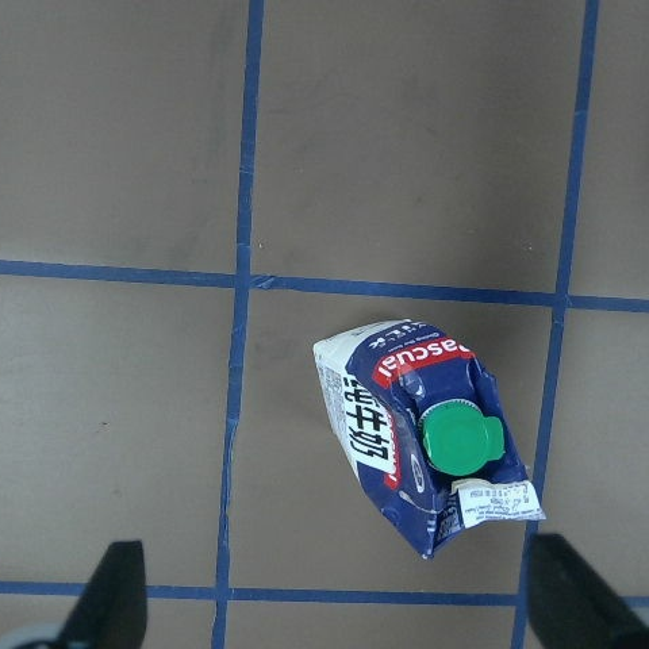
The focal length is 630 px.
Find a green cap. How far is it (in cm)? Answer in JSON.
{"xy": [464, 438], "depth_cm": 27.0}
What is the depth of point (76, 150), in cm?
42.4
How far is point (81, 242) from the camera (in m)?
0.432
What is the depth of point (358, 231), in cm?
44.3
